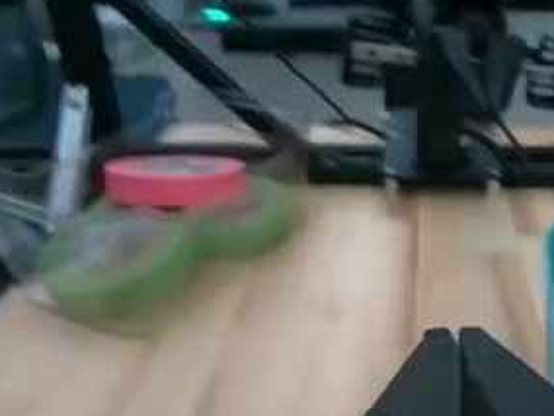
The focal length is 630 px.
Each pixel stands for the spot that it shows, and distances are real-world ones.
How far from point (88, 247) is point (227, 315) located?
0.468ft

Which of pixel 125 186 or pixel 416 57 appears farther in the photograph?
pixel 125 186

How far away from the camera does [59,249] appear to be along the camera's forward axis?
551mm

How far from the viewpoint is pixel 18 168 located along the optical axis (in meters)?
0.81

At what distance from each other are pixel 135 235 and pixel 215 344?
138 mm

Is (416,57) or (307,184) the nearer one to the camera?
(416,57)

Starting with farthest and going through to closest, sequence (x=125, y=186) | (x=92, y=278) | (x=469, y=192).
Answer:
(x=469, y=192) > (x=125, y=186) > (x=92, y=278)

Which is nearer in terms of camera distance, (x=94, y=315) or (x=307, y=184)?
(x=94, y=315)

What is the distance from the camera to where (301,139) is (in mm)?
664

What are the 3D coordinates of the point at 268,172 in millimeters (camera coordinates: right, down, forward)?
(-5, -33, 619)

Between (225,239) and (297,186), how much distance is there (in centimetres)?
12.7

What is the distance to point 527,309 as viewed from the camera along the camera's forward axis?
1.503 feet

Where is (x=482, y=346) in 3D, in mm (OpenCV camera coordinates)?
(31, 21, 91)

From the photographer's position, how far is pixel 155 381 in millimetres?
441

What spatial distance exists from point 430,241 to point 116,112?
0.36m

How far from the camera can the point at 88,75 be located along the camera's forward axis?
693 millimetres

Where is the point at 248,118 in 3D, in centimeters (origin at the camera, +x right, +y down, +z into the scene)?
(-2.5, -9.1, 67.0)

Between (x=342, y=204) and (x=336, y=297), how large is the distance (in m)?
0.17

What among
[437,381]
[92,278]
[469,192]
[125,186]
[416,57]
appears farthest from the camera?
[469,192]

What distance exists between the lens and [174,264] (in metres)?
0.51

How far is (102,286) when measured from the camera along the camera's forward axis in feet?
1.62

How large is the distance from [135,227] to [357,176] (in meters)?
0.24

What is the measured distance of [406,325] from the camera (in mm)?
460
